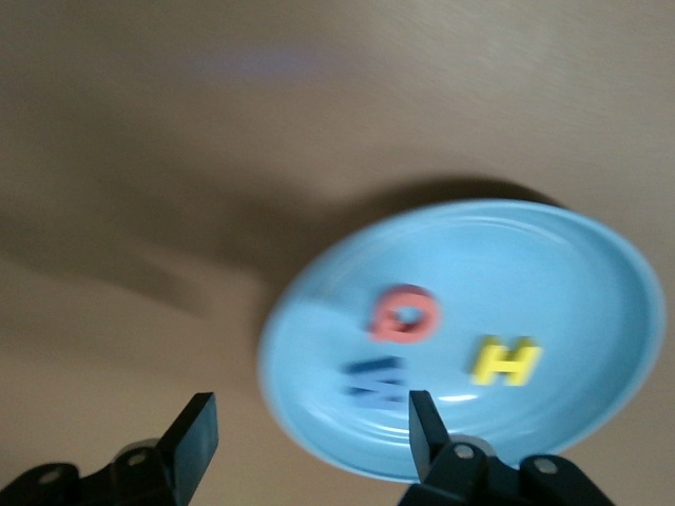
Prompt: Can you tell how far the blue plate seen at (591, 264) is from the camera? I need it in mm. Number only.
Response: 188

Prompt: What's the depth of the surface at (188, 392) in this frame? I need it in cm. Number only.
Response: 24.2

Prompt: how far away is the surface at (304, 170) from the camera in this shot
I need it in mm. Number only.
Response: 171

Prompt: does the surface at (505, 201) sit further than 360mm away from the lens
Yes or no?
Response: no

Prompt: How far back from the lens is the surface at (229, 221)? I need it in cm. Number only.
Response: 18.3

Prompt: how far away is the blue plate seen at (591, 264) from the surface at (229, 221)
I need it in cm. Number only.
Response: 16.8

